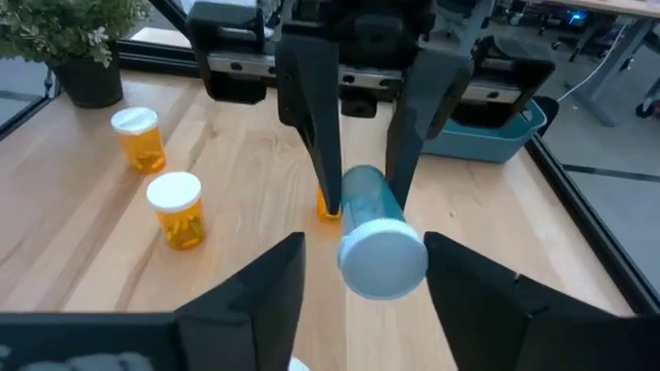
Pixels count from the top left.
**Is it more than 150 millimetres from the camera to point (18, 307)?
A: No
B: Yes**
B: Yes

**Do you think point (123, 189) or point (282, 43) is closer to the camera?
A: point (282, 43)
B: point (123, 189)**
A: point (282, 43)

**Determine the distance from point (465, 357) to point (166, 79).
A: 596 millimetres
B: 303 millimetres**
A: 596 millimetres

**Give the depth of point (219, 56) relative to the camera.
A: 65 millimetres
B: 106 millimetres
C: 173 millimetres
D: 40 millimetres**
C: 173 millimetres

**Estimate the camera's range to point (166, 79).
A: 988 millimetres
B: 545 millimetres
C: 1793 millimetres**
B: 545 millimetres

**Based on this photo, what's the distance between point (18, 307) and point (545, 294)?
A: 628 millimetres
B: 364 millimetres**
B: 364 millimetres

